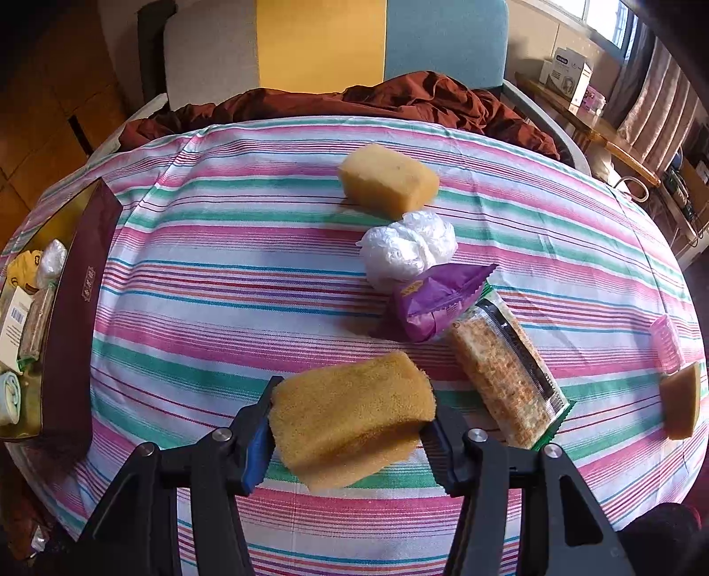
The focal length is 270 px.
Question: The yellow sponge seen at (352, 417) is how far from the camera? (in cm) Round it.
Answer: About 9 cm.

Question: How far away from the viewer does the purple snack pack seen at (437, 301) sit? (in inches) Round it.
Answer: Looks like 5 in.

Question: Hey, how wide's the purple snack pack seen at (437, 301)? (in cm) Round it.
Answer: Best guess: 3 cm.

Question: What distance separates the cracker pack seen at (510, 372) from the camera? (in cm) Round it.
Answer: About 13 cm.

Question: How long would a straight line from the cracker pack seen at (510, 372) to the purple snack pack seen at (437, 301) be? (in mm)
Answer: Somewhere around 67 mm.

